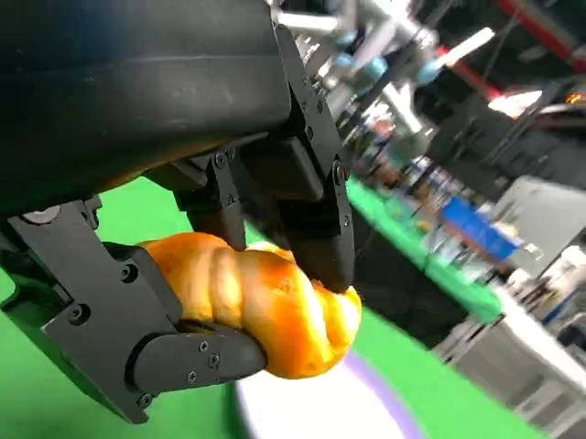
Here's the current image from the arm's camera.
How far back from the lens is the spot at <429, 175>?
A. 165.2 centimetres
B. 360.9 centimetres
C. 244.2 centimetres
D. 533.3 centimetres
C
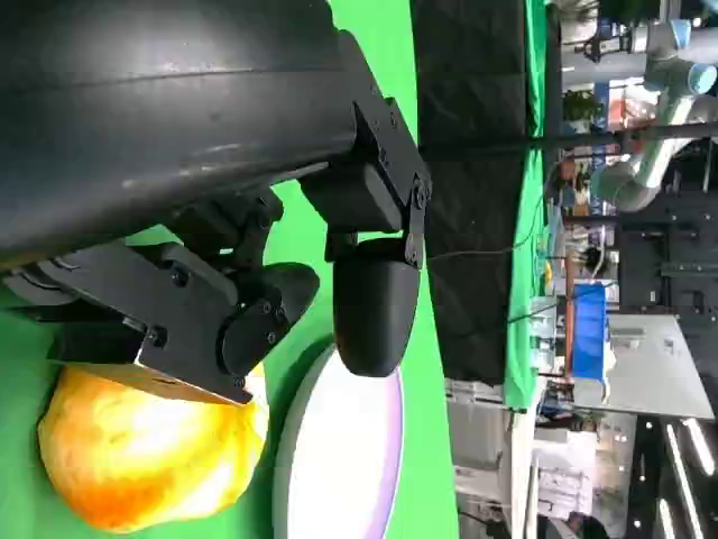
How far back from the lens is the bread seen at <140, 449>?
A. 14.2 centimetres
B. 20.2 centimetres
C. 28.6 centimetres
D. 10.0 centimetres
A
